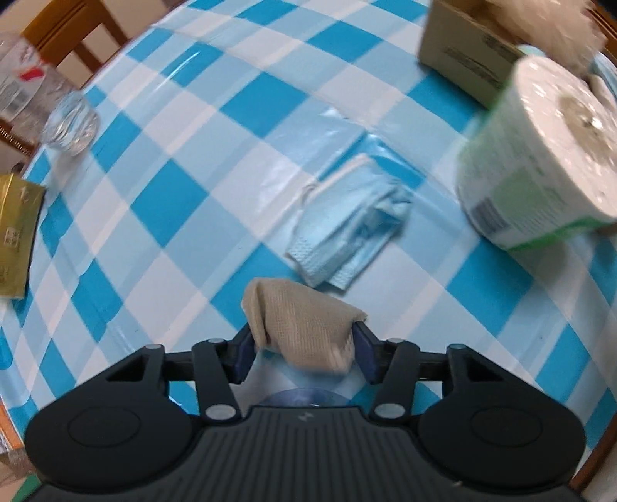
Give the depth of point (471, 134) relative to the camera. Tell me briefly.
Around 18.5 centimetres.
Is the camera closer to point (222, 167) than to point (467, 175)?
No
Point (262, 93) or point (461, 223): which one is nearer the camera? Tell me briefly.
Point (461, 223).
distance camera point (170, 128)
Tell me briefly.
21.4 centimetres.
Please report the distance between the lens and point (278, 46). Tell me briefly.
I'd say 21.8 centimetres.
How far from point (170, 128) is point (461, 223)? Tell me briefly.
They're about 24.5 centimetres apart.
